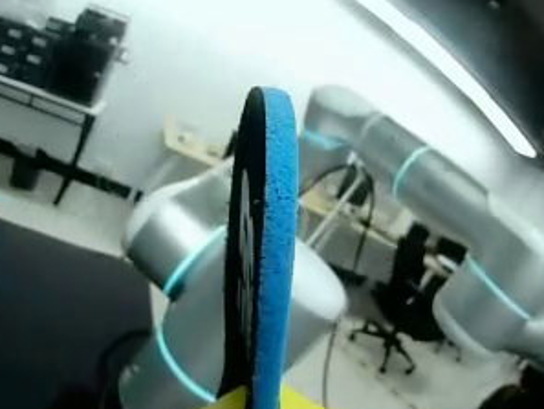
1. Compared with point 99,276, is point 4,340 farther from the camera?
Nope.
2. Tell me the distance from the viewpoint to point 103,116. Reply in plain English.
Point 103,116 is at a depth of 2.82 m.
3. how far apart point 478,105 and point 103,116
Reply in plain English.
The estimated distance from point 103,116 to point 478,105 is 3.62 m.
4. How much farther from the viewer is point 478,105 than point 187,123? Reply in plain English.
Point 478,105 is more remote from the camera than point 187,123 by 0.57 m.
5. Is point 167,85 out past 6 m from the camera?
Nope.
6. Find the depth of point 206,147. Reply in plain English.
Point 206,147 appears at a camera distance of 3.02 m.
